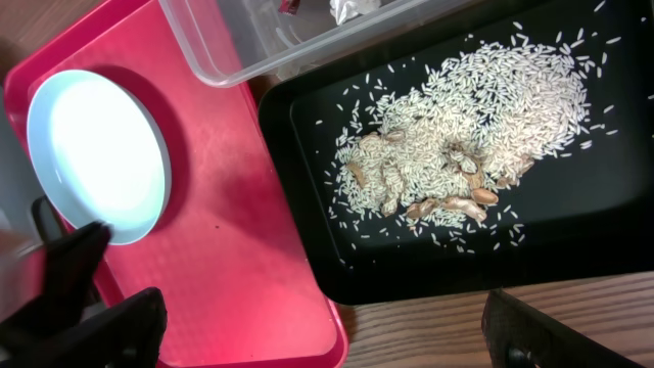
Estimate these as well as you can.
Of the surface at (517,96) and the surface at (128,199), the camera is farther from the surface at (128,199).
Of the surface at (92,262) and the surface at (201,41), the camera is farther from the surface at (92,262).
The surface at (533,144) is at a depth of 23.5 centimetres.
